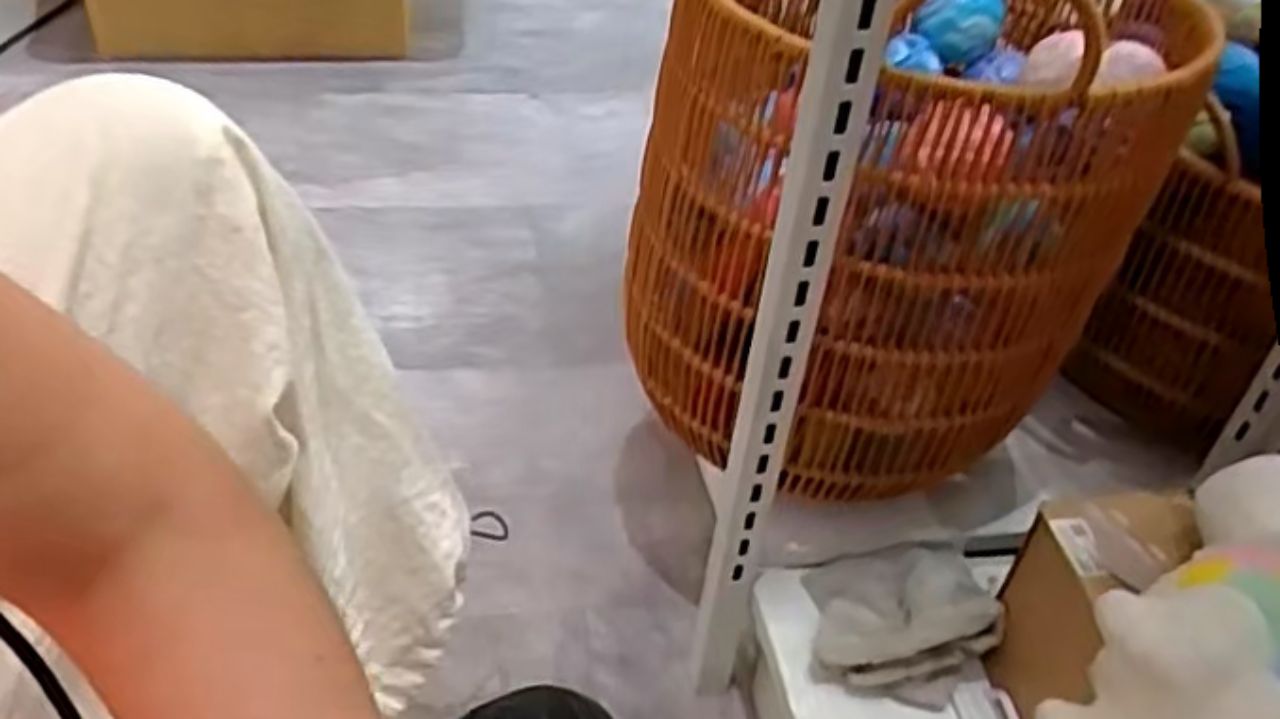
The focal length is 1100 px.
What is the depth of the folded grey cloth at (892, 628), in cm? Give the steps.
Opposite edges: (814, 630), (1004, 630)
Real size ≈ 11.9 cm
Apparent size = 1004 − 814 = 190 px
Distance = focal length × real size ÷ apparent size = 1100 × 11.9 ÷ 190 = 68.9 cm
